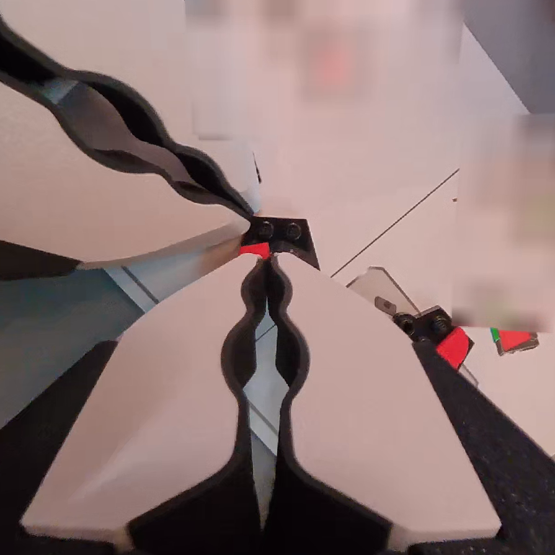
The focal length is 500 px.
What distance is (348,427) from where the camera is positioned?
77 mm

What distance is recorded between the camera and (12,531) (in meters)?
0.06

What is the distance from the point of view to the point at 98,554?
6.0cm

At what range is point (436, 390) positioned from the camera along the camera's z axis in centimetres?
8.4

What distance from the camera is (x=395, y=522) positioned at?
63mm

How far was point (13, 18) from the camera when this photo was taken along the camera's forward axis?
0.08 m

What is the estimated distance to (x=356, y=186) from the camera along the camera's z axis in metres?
0.15

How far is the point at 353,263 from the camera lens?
156mm

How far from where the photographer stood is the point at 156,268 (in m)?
0.15
